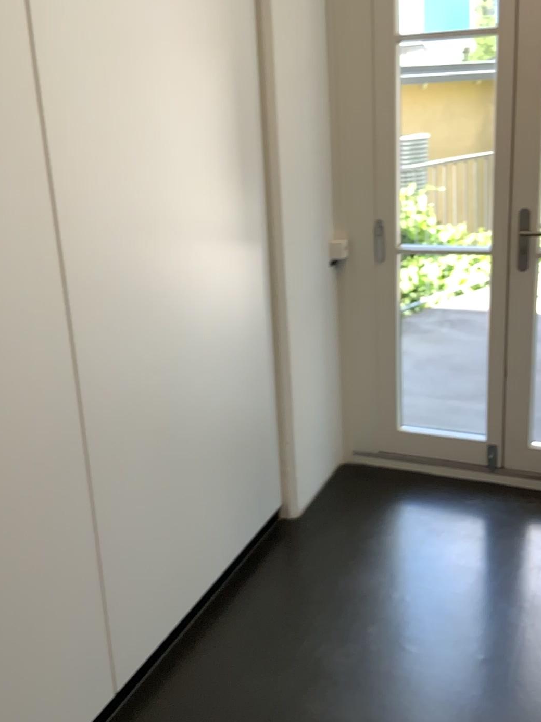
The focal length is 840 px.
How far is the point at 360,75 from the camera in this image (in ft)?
10.4

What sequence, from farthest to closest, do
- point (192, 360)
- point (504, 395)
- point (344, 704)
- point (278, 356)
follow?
1. point (504, 395)
2. point (278, 356)
3. point (192, 360)
4. point (344, 704)

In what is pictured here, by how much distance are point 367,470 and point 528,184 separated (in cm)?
134

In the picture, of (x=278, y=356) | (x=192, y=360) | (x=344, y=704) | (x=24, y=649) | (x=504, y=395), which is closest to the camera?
(x=24, y=649)

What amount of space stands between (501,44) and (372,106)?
1.73 feet

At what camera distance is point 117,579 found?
2.23 meters

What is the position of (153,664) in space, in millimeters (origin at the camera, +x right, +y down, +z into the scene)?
(-334, 867, 2410)

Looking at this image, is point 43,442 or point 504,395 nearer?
point 43,442

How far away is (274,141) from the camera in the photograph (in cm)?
283

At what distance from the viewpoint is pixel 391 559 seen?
2.91 metres

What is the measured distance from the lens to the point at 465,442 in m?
3.49

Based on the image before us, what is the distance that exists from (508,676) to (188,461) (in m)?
1.08

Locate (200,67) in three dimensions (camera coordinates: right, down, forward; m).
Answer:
(-0.20, -0.85, 2.40)

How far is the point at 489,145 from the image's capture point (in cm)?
302

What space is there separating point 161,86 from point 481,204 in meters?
1.40

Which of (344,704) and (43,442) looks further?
(344,704)

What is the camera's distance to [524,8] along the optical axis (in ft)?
9.35

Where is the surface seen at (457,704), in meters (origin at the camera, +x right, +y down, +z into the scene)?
(0.49, 0.90, 2.21)

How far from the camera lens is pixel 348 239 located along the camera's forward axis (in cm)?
334

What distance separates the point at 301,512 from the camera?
329cm

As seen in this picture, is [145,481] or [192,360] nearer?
[145,481]

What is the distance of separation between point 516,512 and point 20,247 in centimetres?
219

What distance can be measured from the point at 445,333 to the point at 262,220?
3.23 feet
